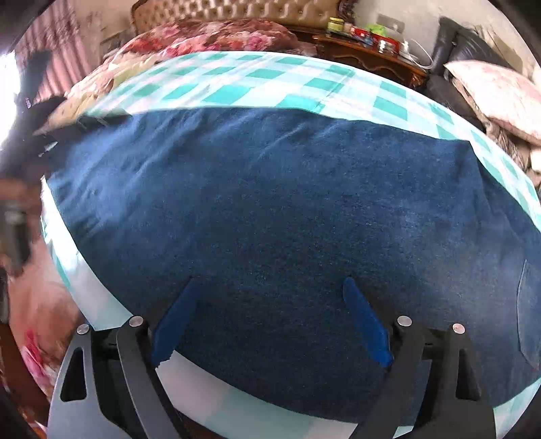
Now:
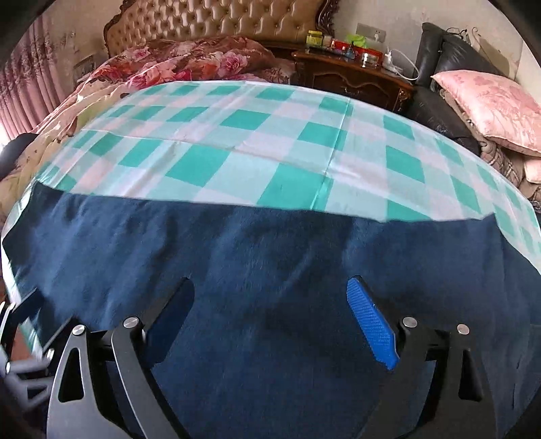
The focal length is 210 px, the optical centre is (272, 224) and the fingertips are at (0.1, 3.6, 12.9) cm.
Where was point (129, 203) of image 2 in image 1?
[172, 112]
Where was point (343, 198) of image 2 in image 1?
[331, 113]
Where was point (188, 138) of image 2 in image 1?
[220, 83]
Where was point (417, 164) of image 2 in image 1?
[402, 110]
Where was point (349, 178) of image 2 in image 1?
[338, 105]
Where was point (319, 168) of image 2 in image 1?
[316, 98]
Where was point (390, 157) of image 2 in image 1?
[377, 101]
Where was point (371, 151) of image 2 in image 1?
[362, 96]
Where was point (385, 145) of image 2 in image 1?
[376, 95]
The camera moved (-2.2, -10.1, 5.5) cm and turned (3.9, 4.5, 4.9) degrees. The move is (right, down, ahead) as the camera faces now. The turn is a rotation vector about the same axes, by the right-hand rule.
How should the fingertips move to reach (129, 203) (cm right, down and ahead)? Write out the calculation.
Match in image 1: (172, 112)
Lens distortion: too large to triangulate
Depth by eye ~ 16.8 cm
Right of the camera ~ -13.8 cm
Down from the camera ~ -2.1 cm
From the fingertips = (right, down, depth) - fingertips = (-13.8, -2.1, 16.8) - (0.1, 3.6, 12.9) = (-13.9, -5.7, 3.9) cm
Between the fingers? no
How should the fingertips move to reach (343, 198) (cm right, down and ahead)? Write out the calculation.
Match in image 1: (331, 113)
Lens distortion: too large to triangulate
Depth by eye ~ 18.4 cm
Right of the camera ~ 6.5 cm
Down from the camera ~ -2.4 cm
From the fingertips = (right, down, depth) - fingertips = (6.5, -2.4, 18.4) - (0.1, 3.6, 12.9) = (6.4, -6.0, 5.5) cm
Between the fingers? no
